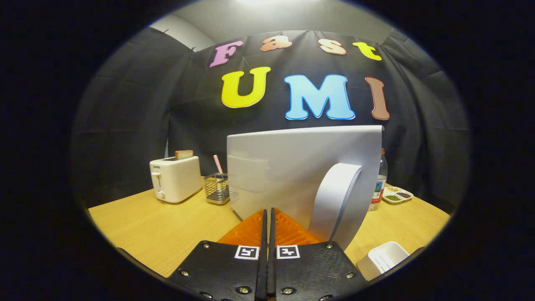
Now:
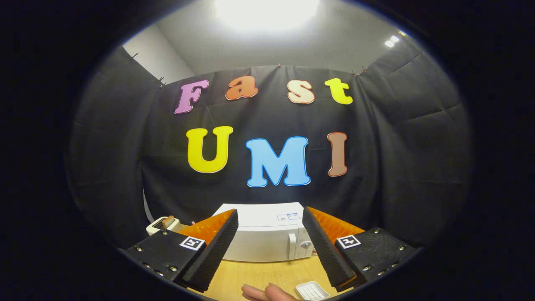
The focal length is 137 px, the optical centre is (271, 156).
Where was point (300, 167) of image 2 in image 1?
[343, 100]
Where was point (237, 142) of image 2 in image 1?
[273, 81]
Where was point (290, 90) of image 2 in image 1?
[322, 44]
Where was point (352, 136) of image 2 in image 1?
[388, 86]
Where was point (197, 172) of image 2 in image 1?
[229, 109]
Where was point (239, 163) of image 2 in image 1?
[276, 99]
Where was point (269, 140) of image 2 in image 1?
[308, 76]
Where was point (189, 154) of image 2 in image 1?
[223, 93]
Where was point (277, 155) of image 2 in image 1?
[318, 88]
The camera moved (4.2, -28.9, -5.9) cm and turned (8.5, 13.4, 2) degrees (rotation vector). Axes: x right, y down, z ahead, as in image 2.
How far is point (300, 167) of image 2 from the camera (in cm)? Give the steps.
Same point in image 1: (343, 100)
Lens distortion: too large to triangulate
Depth by eye ≈ 72.8 cm
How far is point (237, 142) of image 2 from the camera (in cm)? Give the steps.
Same point in image 1: (273, 81)
Lens distortion: too large to triangulate
Depth by eye ≈ 75.3 cm
